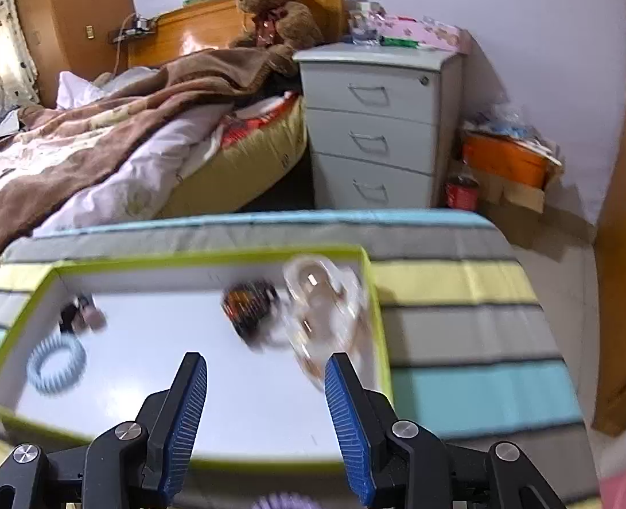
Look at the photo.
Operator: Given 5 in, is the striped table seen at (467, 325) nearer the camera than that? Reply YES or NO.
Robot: NO
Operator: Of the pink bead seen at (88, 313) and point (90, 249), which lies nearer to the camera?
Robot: the pink bead seen at (88, 313)
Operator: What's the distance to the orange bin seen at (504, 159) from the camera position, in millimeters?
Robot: 945 mm
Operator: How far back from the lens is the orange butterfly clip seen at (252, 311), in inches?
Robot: 9.1 in
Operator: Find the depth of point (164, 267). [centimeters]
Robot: 26.3 cm
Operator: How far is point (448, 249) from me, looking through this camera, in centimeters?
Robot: 29.7 cm
